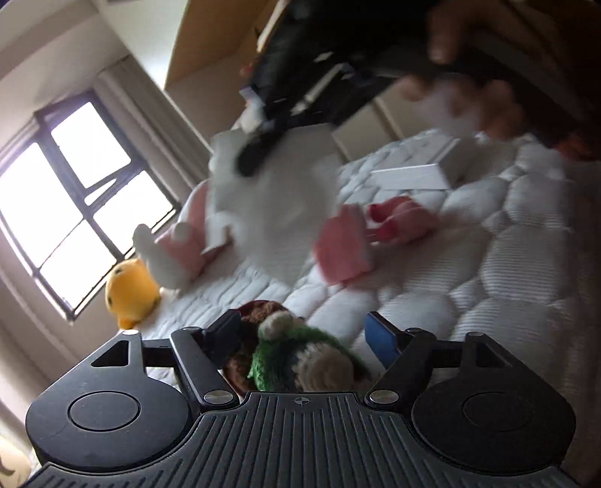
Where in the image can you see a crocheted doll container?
(297, 360)

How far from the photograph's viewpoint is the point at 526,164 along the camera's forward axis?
0.187 metres

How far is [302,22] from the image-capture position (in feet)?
0.325

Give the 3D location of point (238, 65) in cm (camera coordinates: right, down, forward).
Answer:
(-40.3, -117.5, 150.3)

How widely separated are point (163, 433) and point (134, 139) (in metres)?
2.485

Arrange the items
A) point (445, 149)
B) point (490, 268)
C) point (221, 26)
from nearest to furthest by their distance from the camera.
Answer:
1. point (490, 268)
2. point (445, 149)
3. point (221, 26)

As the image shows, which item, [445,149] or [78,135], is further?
[78,135]

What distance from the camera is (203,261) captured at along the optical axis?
0.782 meters

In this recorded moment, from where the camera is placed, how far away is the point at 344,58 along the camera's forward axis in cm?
14.5

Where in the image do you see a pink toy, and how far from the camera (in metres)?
(346, 244), 0.229 metres

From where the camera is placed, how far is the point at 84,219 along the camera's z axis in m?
1.747

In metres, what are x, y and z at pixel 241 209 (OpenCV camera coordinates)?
(-0.042, -0.026, 0.193)

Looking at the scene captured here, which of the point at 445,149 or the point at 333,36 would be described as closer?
the point at 333,36

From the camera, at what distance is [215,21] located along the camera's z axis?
0.976 meters

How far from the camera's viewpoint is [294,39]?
107 mm

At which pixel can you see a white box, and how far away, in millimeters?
(409, 176), 304 millimeters

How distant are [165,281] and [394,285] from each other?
72.3cm

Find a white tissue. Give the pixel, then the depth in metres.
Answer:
(278, 199), 0.191 metres

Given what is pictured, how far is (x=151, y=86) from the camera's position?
1851mm

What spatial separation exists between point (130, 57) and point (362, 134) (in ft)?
8.100
